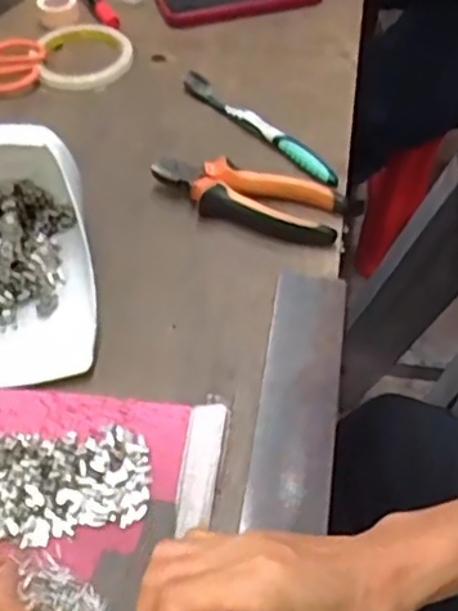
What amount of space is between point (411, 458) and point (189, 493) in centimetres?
24.9

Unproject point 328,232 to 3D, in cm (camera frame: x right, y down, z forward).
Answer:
(7.4, -5.3, 53.8)

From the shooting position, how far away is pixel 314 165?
59.6 cm

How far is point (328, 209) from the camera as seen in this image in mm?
569

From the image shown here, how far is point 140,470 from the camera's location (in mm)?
416

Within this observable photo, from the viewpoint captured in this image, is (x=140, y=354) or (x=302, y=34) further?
(x=302, y=34)

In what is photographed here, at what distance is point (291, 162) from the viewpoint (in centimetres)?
60.9

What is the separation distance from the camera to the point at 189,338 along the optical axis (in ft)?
1.64

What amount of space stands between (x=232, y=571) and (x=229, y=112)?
44.0 centimetres

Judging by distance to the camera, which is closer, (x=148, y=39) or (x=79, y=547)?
(x=79, y=547)

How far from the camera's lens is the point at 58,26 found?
2.459ft

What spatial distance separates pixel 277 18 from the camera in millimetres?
757

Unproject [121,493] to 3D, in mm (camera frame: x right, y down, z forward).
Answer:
(-61, 108, 406)

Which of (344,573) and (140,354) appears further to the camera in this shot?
(140,354)

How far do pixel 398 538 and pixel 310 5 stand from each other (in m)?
0.60

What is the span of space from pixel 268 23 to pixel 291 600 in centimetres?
60.8

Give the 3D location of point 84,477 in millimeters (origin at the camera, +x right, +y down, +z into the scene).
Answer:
(-83, 100, 410)

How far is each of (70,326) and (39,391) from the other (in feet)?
0.17

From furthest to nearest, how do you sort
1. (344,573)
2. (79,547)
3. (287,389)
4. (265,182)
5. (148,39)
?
1. (148,39)
2. (265,182)
3. (287,389)
4. (79,547)
5. (344,573)

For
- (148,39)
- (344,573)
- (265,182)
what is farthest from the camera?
(148,39)

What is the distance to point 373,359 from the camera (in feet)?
3.55

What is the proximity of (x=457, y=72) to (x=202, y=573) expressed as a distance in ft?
3.22

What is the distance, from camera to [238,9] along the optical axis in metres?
0.77
